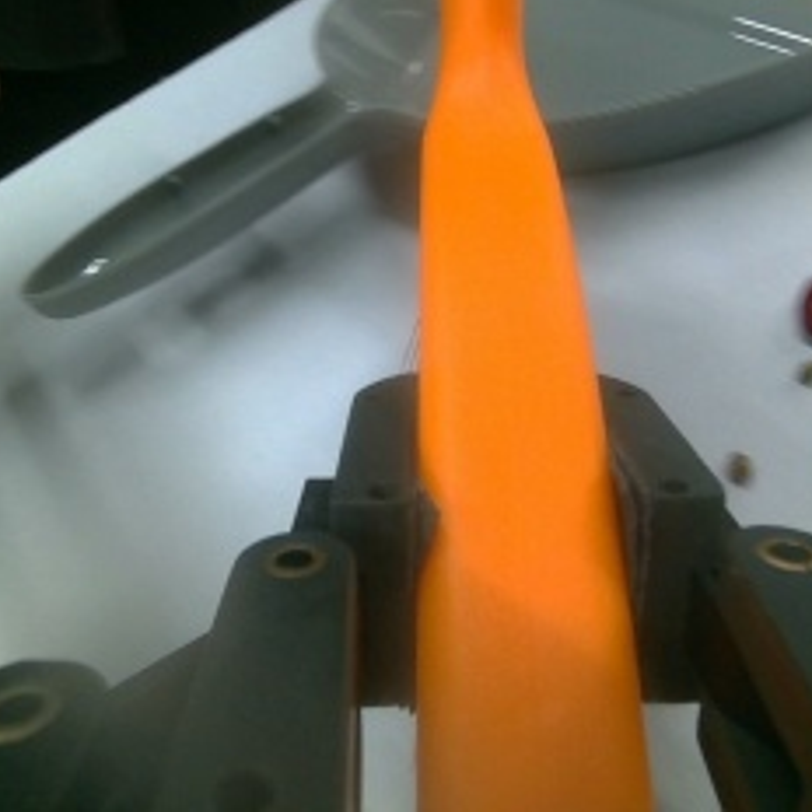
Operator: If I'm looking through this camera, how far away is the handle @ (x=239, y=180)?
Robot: The depth of the handle @ (x=239, y=180) is 20.1 centimetres.
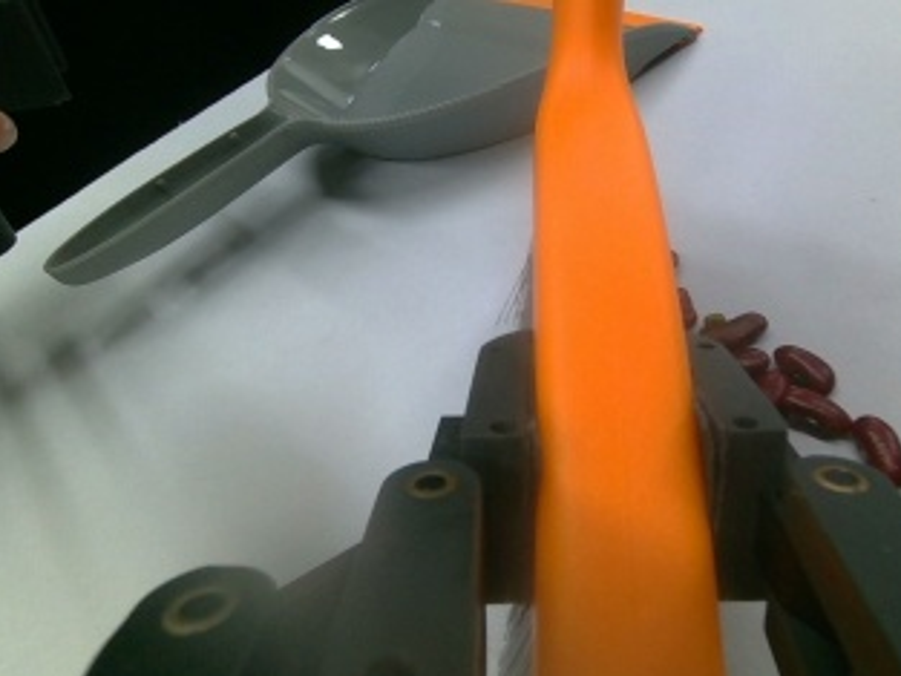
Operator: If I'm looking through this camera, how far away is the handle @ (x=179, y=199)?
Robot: The depth of the handle @ (x=179, y=199) is 22.7 centimetres.
